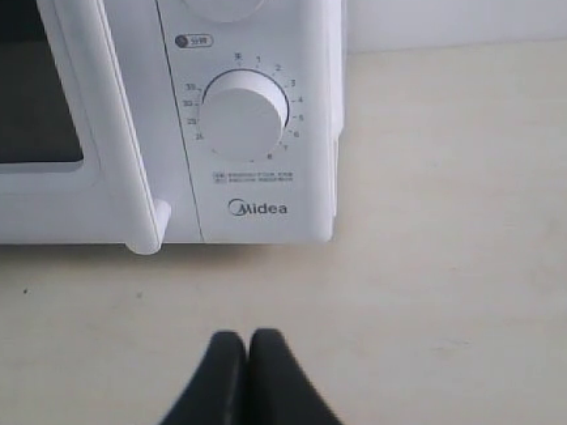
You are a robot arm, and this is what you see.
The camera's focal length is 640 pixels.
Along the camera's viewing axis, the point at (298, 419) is 0.084 m out.
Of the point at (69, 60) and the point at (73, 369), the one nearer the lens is the point at (69, 60).
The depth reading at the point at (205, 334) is 0.365 m.
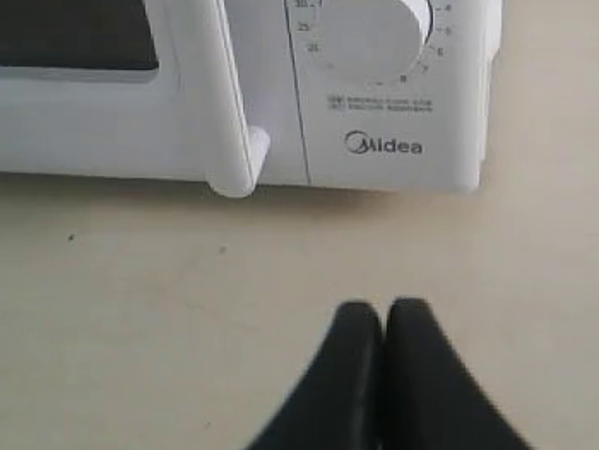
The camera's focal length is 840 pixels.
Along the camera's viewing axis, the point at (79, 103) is 0.405 m out.
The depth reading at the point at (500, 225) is 0.397 m.
